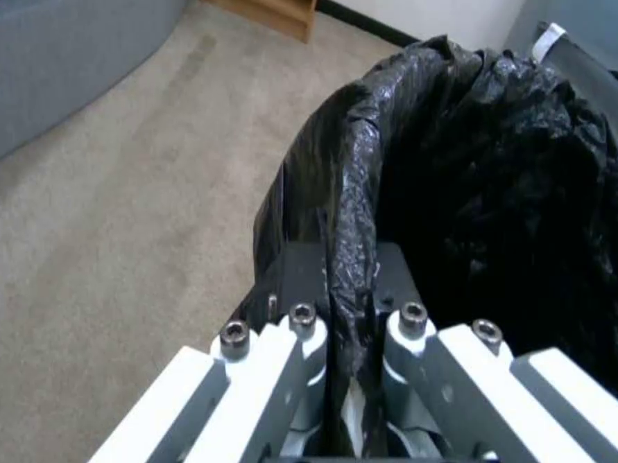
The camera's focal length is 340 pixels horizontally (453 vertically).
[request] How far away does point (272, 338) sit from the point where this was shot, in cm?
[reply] It's roughly 7.6cm from the lens.
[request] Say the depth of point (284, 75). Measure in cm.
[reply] I'd say 106.6cm.
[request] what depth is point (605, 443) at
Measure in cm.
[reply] Roughly 5.7cm from the viewpoint.
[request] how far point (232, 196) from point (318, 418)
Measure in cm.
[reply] Around 64.8cm, point to point.
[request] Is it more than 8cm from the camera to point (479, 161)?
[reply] yes
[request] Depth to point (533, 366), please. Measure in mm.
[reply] It's 70mm away.
